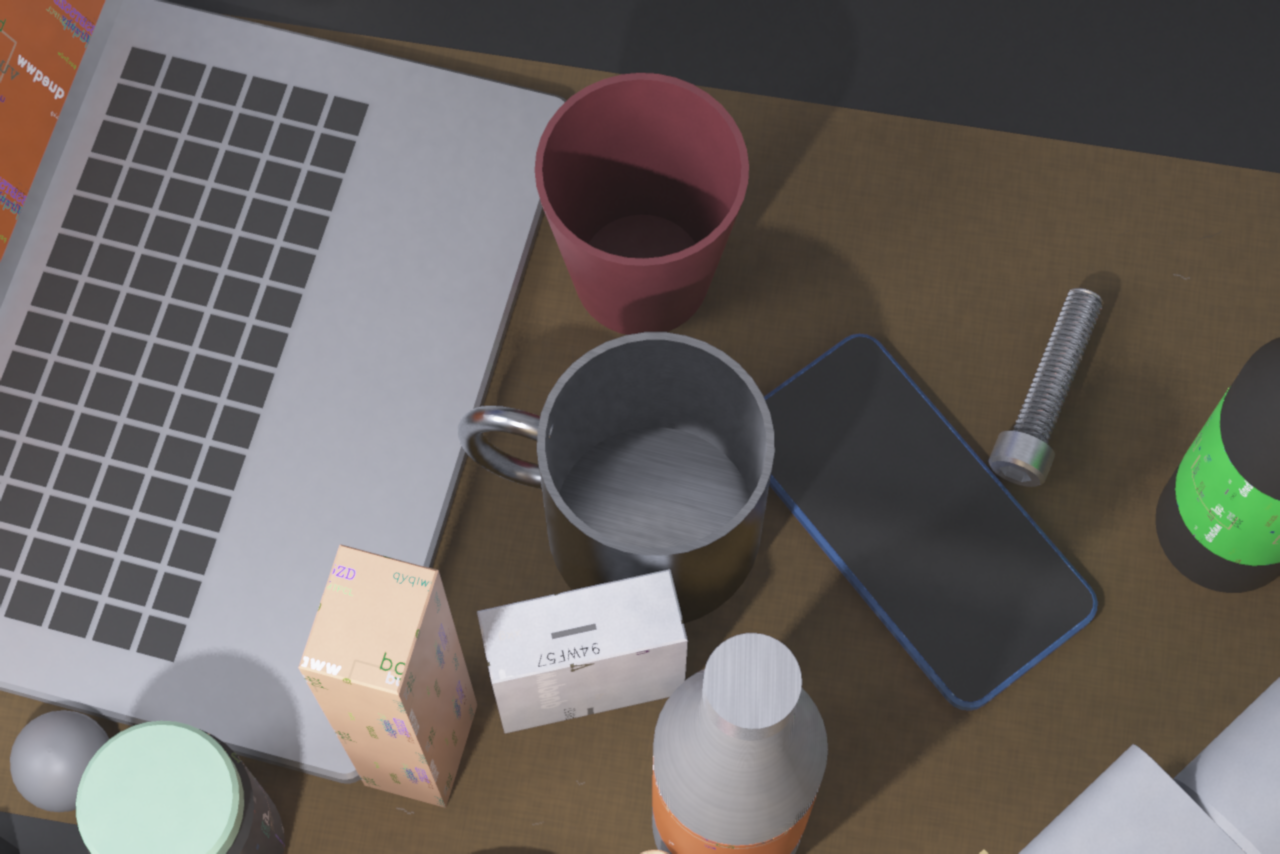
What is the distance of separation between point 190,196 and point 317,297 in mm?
75

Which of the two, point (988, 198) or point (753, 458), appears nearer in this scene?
point (753, 458)

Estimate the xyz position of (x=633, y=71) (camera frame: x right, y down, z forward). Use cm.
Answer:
(-0.3, -16.1, 104.2)

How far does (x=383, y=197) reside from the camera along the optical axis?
100.6 centimetres

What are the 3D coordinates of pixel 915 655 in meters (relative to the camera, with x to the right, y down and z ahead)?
(0.112, 0.093, 0.940)

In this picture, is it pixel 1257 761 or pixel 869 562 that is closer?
pixel 1257 761

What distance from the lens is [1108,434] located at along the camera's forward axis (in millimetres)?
981

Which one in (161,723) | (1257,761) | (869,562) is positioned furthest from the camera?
(869,562)

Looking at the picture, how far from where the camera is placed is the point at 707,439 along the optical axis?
0.973 metres

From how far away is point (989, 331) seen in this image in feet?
3.271

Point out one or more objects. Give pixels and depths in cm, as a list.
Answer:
- bottle (738, 754): 73.7 cm
- box (391, 674): 74.8 cm

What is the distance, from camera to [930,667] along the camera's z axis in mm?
937

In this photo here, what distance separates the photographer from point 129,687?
93.1 centimetres

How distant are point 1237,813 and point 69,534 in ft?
1.578

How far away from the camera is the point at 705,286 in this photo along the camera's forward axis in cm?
96.9

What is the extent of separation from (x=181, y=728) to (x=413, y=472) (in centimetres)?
17.3

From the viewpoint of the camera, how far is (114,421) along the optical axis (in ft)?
3.180

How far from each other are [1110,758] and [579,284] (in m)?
0.291
